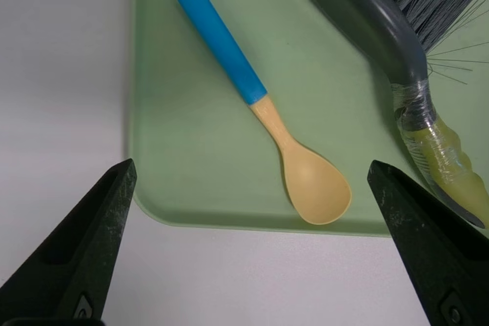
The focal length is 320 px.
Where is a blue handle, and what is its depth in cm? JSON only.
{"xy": [243, 71], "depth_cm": 18.5}
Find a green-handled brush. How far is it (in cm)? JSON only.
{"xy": [373, 21], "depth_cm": 16.3}
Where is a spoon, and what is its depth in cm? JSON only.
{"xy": [316, 184], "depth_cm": 22.7}
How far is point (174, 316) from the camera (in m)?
0.261
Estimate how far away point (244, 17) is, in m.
0.191
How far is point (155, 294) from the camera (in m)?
0.252
